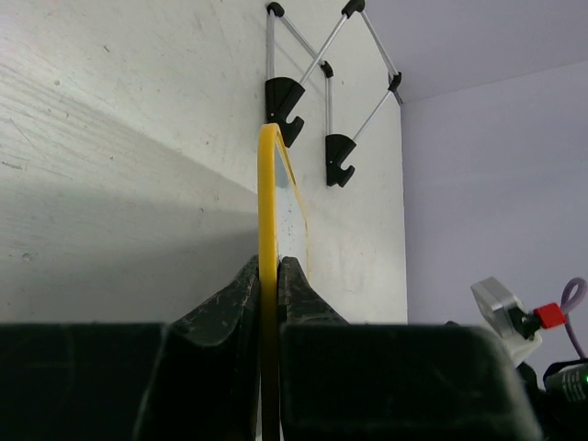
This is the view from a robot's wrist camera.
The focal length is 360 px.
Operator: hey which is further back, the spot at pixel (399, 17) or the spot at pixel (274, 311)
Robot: The spot at pixel (399, 17)
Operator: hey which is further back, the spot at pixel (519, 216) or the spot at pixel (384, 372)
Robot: The spot at pixel (519, 216)
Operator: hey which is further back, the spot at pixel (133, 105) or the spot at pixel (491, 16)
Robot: The spot at pixel (491, 16)
